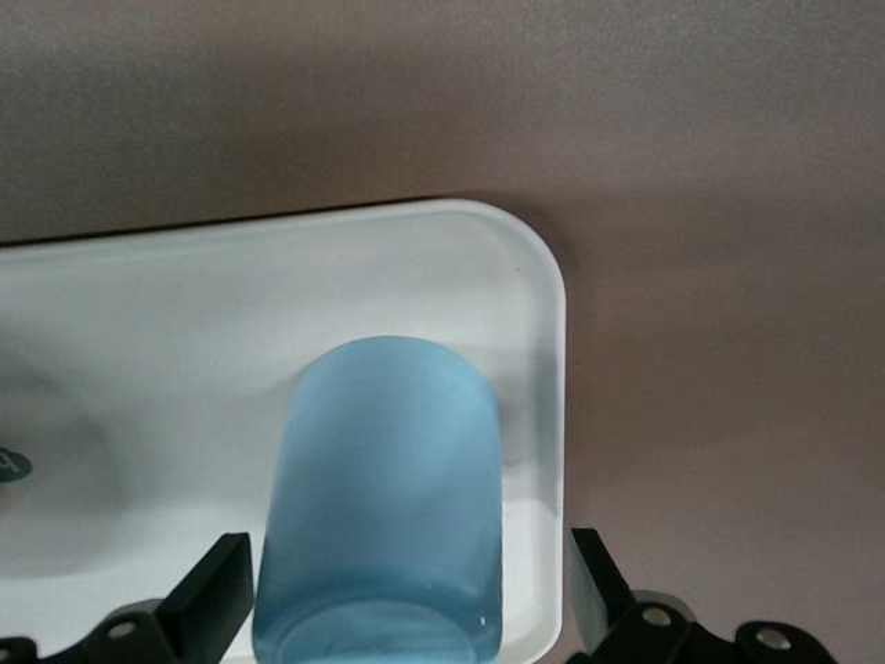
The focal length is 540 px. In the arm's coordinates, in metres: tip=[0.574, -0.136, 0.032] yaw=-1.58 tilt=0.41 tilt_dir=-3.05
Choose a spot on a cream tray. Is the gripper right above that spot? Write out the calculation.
Cream tray: pixel (166, 360)
Where the gripper would land: (413, 455)
Offset right in the picture ≈ -0.078 m
Offset up in the picture ≈ 0.045 m
Picture right, in the arm's axes = (cos(yaw), sin(yaw)) = (cos(-1.58), sin(-1.58)) = (-0.009, -1.000)
Picture up, in the arm's axes = (-sin(yaw), cos(yaw)) = (1.000, -0.009)
Move = offset right × picture right + offset up × picture up = -0.078 × (-0.009, -1.000) + 0.045 × (1.000, -0.009) = (0.046, 0.078) m
Target = tip + move = (0.574, -0.136) + (0.046, 0.078) = (0.620, -0.058) m
Length of the move = √(0.046² + 0.078²) = 0.091 m
Lined up (within 0.02 m)? 0.091 ≥ 0.02, so no
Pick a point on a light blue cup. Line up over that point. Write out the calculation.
Light blue cup: pixel (380, 498)
Where the gripper would land: (413, 455)
Offset right in the picture ≈ -0.005 m
Offset up in the picture ≈ 0.039 m (measured parallel to the ground, though from here the point appears below the landing spot)
Picture right, in the arm's axes = (cos(yaw), sin(yaw)) = (cos(-1.58), sin(-1.58)) = (-0.009, -1.000)
Picture up, in the arm's axes = (-sin(yaw), cos(yaw)) = (1.000, -0.009)
Move = offset right × picture right + offset up × picture up = -0.005 × (-0.009, -1.000) + 0.039 × (1.000, -0.009) = (0.039, 0.005) m
Target = tip + move = (0.574, -0.136) + (0.039, 0.005) = (0.613, -0.131) m
Length of the move = √(0.039² + 0.005²) = 0.039 m
Lined up before moving (within 0.02 m)? 0.039 ≥ 0.02, so no
